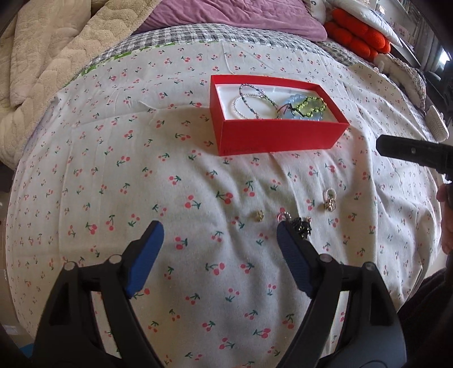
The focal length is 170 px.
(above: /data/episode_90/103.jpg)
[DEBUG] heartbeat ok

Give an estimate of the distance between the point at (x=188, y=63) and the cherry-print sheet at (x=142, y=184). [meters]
0.266 m
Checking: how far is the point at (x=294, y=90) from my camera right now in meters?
0.222 m
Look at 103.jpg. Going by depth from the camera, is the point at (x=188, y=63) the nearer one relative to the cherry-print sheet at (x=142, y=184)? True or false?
false
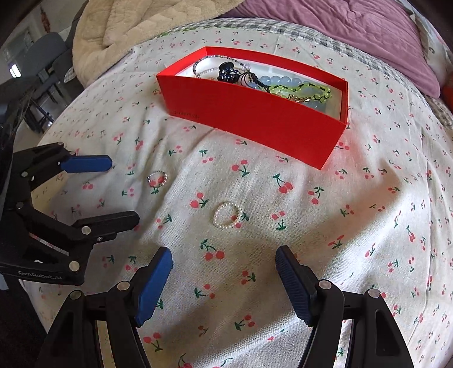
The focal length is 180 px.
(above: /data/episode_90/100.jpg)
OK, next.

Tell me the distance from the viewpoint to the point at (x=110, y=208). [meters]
0.142 m
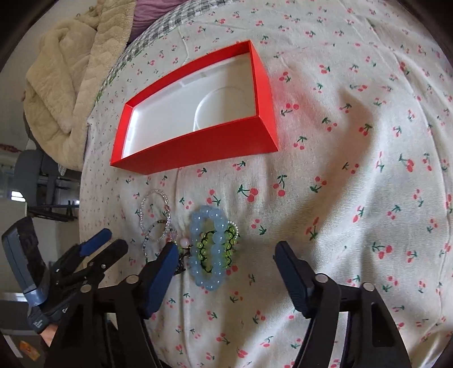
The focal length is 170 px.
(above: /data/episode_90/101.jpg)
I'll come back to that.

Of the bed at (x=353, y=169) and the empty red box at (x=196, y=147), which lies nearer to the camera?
the bed
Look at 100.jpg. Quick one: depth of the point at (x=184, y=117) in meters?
0.191 m
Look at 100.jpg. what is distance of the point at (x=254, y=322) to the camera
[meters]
0.081 m
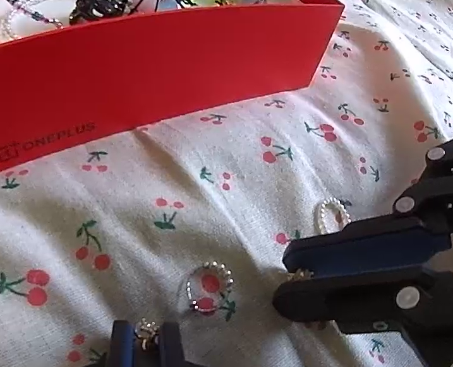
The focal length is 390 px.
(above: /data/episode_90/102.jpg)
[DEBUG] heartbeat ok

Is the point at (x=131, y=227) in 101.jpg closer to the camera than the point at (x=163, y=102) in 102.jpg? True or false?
false
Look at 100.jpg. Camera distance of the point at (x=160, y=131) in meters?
0.181 m
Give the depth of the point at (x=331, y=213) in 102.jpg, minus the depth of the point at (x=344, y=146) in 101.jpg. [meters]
0.059 m
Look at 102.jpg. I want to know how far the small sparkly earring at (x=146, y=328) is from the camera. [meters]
0.114 m
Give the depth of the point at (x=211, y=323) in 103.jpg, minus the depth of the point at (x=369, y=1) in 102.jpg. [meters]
-0.229 m
